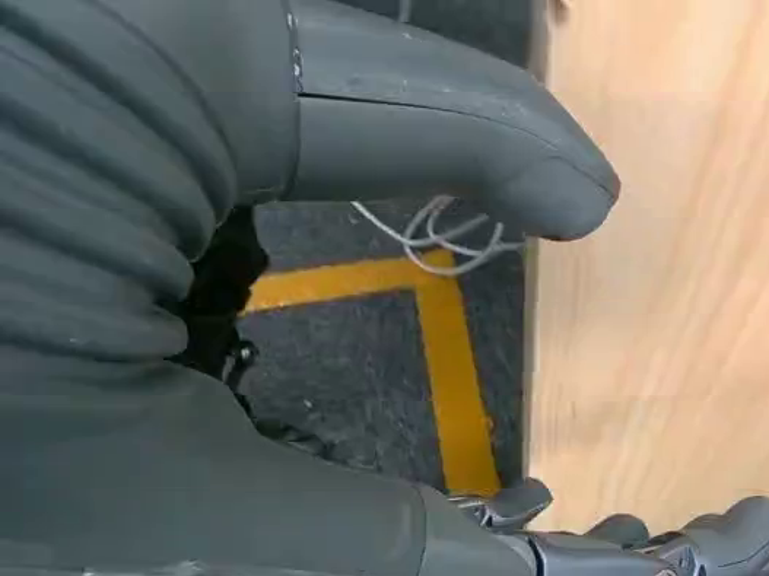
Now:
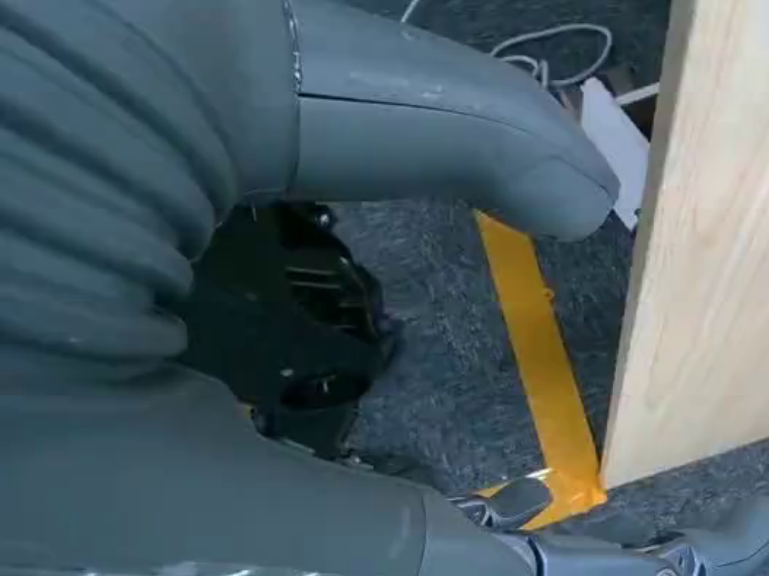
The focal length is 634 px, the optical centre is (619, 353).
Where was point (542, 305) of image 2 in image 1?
[480, 434]
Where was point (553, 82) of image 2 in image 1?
hidden
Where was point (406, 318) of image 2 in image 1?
[338, 441]
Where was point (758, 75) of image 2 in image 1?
[617, 304]
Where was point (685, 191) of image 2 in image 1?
[559, 394]
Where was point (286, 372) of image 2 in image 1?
hidden
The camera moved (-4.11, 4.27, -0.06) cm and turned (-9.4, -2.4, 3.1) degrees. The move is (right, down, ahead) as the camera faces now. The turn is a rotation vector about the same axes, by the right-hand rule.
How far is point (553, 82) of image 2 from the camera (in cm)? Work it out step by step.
In image 1: hidden, so can't triangulate
Depth by eye: about 101.1 cm
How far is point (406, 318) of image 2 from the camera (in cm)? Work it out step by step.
In image 1: (338, 441)
Lens distortion: small
With the camera's turn undone = (338, 441) rotated by (9.4, 2.4, -3.1) degrees = (374, 350)
Shift in x = 374 - 406 = -32 px
Pixels from centre = 374 - 619 = -245 px
Depth = (focal length * move right - pixels from centre * move ahead) / shift = (634 * (-4.11) - (-245) * (-0.06)) / (-32) = (-2605.74 - 14.7) / (-32) = -2620.44 / (-32) = 81.9 cm
